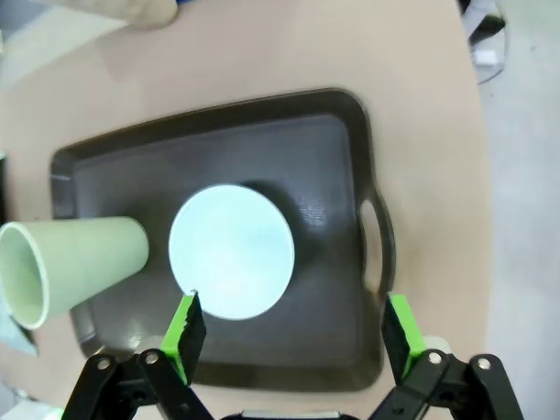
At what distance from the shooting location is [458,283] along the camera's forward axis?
0.29m

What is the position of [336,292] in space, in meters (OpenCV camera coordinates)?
(0.055, 0.080, 0.316)

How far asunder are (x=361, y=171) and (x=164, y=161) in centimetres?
20.7

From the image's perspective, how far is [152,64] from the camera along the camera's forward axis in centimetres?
34.5

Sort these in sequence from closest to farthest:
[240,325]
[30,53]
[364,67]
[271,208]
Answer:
[271,208] → [364,67] → [240,325] → [30,53]

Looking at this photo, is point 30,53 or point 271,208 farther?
point 30,53

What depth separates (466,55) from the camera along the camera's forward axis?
0.27m

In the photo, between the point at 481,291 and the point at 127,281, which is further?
the point at 127,281

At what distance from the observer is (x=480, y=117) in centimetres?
27.0

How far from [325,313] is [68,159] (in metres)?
0.36

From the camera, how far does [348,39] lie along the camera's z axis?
11.64 inches

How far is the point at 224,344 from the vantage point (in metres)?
0.35

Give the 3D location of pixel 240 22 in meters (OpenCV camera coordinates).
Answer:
(-0.043, -0.201, 0.318)

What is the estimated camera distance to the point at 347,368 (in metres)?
0.32

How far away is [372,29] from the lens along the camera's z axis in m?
0.29

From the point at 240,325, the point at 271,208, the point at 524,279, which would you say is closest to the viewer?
the point at 271,208

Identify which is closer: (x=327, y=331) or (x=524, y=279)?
(x=327, y=331)

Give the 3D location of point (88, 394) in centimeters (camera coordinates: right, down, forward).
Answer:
(-5.7, 5.4, 7.6)

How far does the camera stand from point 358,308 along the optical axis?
0.31m

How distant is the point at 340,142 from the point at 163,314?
274mm

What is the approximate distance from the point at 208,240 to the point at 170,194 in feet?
0.30

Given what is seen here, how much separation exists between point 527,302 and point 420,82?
4.209 feet

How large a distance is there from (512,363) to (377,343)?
133.1 centimetres
